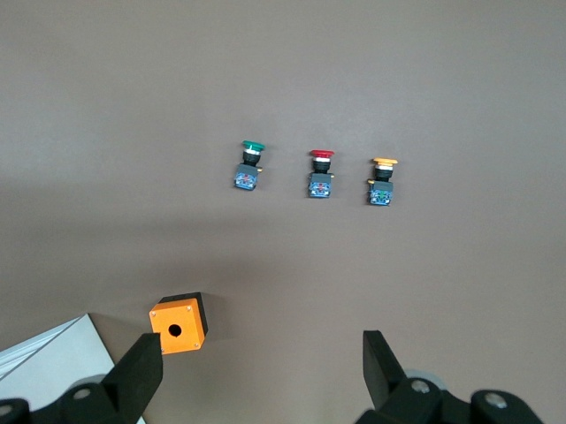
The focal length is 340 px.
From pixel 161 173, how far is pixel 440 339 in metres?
0.59

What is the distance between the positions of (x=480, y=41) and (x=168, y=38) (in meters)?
0.51

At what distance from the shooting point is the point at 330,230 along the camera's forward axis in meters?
0.60

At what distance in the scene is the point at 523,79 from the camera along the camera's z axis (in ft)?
1.85

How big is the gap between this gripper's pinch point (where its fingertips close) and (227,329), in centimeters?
49.9

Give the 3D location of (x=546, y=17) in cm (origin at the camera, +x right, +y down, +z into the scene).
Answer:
(42.3, -31.7, 55.0)

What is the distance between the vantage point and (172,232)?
603 millimetres

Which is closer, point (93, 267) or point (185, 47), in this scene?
point (185, 47)

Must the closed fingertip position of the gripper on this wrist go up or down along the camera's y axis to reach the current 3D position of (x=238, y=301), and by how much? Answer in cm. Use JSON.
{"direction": "down", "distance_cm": 10.1}

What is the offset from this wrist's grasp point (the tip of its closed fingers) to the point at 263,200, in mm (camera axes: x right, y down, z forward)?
(-27, -81, 431)

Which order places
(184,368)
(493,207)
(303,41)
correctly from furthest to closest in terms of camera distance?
1. (184,368)
2. (493,207)
3. (303,41)

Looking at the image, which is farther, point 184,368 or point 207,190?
point 184,368

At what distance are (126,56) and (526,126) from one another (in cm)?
68.1

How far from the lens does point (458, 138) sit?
0.58m

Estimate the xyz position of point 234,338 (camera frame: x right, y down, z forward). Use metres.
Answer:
(-0.093, 0.232, 0.631)

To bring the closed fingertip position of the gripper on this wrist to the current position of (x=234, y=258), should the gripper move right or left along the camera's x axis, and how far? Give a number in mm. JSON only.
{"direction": "left", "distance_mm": 79}

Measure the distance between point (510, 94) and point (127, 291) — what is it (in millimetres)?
748

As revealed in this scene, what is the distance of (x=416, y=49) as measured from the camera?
0.56 m

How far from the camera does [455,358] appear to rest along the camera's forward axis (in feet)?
2.09

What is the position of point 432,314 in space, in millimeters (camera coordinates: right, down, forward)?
(271, 185, 625)

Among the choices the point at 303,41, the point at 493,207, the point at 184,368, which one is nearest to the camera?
the point at 303,41

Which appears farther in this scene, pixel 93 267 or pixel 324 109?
pixel 93 267

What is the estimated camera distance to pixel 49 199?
1.948ft

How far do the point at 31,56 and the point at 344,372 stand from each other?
2.542 ft

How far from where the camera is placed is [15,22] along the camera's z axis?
0.55 metres

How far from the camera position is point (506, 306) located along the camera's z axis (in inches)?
24.52

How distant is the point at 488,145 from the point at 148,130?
581 millimetres
